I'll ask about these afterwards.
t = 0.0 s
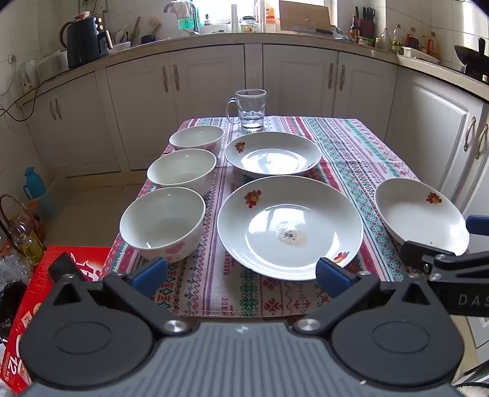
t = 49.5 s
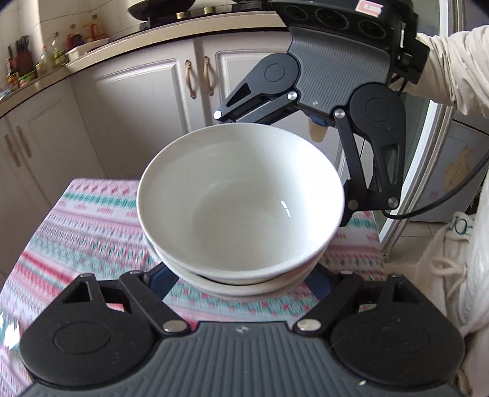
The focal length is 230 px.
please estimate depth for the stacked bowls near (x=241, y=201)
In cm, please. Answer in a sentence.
The distance between the lens and the stacked bowls near (x=241, y=201) is 16.0 centimeters.

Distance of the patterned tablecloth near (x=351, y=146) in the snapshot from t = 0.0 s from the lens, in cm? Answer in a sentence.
The patterned tablecloth near (x=351, y=146) in the snapshot from t = 0.0 s sits 49.4 centimeters from the camera.

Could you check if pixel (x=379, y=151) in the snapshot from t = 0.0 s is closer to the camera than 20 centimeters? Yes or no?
no

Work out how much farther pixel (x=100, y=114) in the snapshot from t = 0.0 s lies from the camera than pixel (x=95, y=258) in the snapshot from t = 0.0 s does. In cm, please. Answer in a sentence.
The depth of pixel (x=100, y=114) in the snapshot from t = 0.0 s exceeds that of pixel (x=95, y=258) in the snapshot from t = 0.0 s by 64.2 centimeters.

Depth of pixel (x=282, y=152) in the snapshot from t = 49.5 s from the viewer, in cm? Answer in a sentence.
The camera sees pixel (x=282, y=152) in the snapshot from t = 49.5 s at a depth of 15.1 centimeters.

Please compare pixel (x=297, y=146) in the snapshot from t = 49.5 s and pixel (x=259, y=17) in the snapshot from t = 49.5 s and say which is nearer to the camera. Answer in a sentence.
Of pixel (x=259, y=17) in the snapshot from t = 49.5 s and pixel (x=297, y=146) in the snapshot from t = 49.5 s, the one nearer the lens is pixel (x=297, y=146) in the snapshot from t = 49.5 s.

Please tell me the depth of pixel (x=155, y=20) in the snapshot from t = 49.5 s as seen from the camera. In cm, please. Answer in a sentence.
The picture puts pixel (x=155, y=20) in the snapshot from t = 49.5 s at a depth of 63.7 centimeters.

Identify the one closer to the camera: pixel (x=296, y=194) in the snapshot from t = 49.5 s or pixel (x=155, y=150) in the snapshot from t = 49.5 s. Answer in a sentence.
For pixel (x=296, y=194) in the snapshot from t = 49.5 s versus pixel (x=155, y=150) in the snapshot from t = 49.5 s, closer to the camera is pixel (x=296, y=194) in the snapshot from t = 49.5 s.

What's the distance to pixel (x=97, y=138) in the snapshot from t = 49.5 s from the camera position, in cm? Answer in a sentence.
The distance between the lens and pixel (x=97, y=138) in the snapshot from t = 49.5 s is 92.0 centimeters.

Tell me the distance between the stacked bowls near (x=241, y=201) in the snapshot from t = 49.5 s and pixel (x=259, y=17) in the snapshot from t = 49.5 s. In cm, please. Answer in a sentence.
The distance of the stacked bowls near (x=241, y=201) in the snapshot from t = 49.5 s from pixel (x=259, y=17) in the snapshot from t = 49.5 s is about 60.3 centimeters.

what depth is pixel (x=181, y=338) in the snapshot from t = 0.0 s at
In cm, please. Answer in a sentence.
Pixel (x=181, y=338) in the snapshot from t = 0.0 s has a depth from the camera of 5.3 centimeters.

